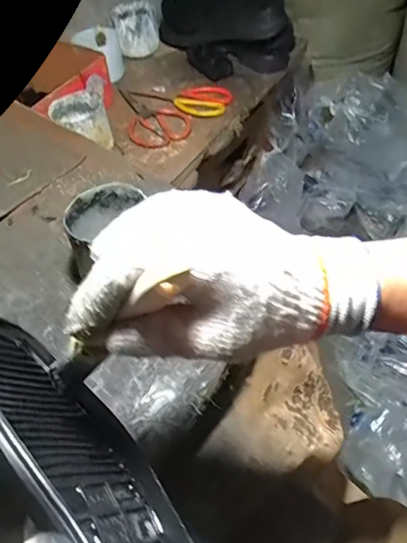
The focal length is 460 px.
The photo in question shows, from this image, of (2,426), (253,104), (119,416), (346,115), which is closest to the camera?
(2,426)

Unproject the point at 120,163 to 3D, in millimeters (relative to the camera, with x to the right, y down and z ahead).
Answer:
(-125, -164, 693)

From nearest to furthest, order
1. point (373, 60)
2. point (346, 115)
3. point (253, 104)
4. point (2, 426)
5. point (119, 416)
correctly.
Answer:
point (2, 426), point (119, 416), point (253, 104), point (346, 115), point (373, 60)

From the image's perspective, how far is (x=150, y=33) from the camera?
3.215 feet

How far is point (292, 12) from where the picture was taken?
48.93 inches

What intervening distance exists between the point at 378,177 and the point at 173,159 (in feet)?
2.51

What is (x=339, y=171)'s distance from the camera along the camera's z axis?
4.407 ft

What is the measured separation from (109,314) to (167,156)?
0.56 meters

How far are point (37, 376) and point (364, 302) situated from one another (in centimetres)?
21.6

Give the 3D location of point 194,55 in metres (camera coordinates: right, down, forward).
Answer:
(-0.020, -0.464, 0.983)

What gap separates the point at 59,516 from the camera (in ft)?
0.67

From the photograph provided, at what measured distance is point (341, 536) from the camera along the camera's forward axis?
393mm

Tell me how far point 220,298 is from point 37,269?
39.0 cm

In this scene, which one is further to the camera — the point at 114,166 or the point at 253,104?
the point at 253,104

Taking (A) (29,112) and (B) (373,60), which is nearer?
(A) (29,112)

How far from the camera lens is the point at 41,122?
68.7 cm

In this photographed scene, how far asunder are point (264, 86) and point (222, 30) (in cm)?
16.3

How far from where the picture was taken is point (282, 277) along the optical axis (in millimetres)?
242

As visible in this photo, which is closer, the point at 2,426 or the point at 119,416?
the point at 2,426

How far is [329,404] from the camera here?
0.57 m

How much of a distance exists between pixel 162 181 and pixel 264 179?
1.458ft

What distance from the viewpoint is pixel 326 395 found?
1.892 feet

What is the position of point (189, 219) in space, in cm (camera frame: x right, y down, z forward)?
(-0.8, -3.1, 27.4)
